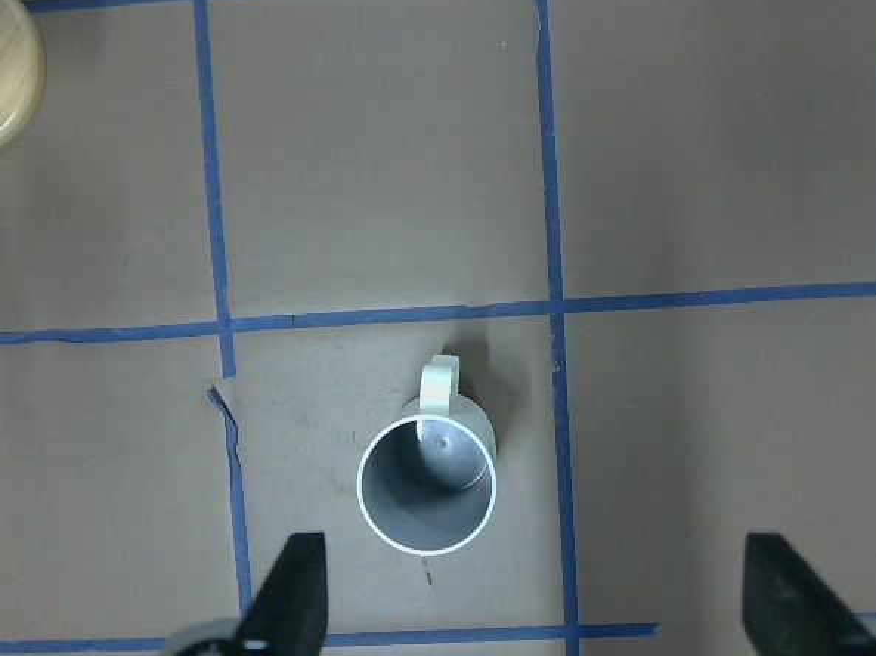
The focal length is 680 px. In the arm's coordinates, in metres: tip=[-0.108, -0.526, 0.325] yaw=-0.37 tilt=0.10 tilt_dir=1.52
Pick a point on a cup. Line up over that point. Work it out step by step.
Cup: pixel (429, 467)
Going straight down, the gripper lands at: (513, 377)
Gap right in the picture ≈ -0.063 m
Gap up in the picture ≈ -0.064 m
Picture right, in the arm's axes = (cos(yaw), sin(yaw)) = (cos(-0.37), sin(-0.37)) = (0.932, -0.362)
Picture up, in the arm's axes = (-sin(yaw), cos(yaw)) = (0.362, 0.932)
Move = gap right × picture right + gap up × picture up = -0.063 × (0.932, -0.362) + (-0.064) × (0.362, 0.932) = (-0.082, -0.037) m
New position = tip + move = (-0.108, -0.526) + (-0.082, -0.037) = (-0.190, -0.563) m
Distance to move = √((-0.082)² + (-0.037)²) = 0.090 m
Lined up before the move (within 0.02 m)? 0.090 ≥ 0.02, so no
